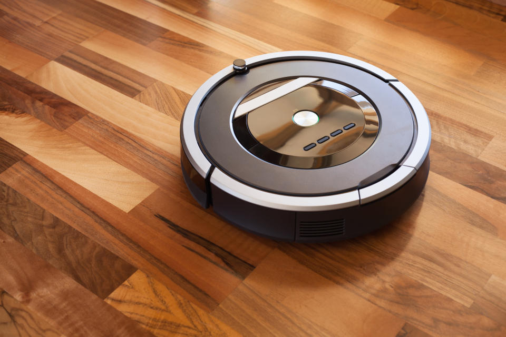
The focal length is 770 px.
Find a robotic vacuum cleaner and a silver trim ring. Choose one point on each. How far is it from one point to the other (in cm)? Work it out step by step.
Robotic vacuum cleaner: pixel (304, 146), depth ≈ 109.0 cm
Silver trim ring: pixel (305, 200), depth ≈ 101.6 cm
Difference in the image plane ≈ 7.4 cm
Depth difference = 109.0 − 101.6 = 7.4 cm
Distance = √(difference in the image plane² + depth difference²) = √(7.4² + 7.4²) = 10.5 cm
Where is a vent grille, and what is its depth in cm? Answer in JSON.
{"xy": [321, 228], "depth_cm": 103.7}
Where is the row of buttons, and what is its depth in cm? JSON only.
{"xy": [328, 137], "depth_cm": 109.9}
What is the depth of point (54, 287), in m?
1.030
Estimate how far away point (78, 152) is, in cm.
120.6
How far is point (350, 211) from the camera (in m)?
1.022
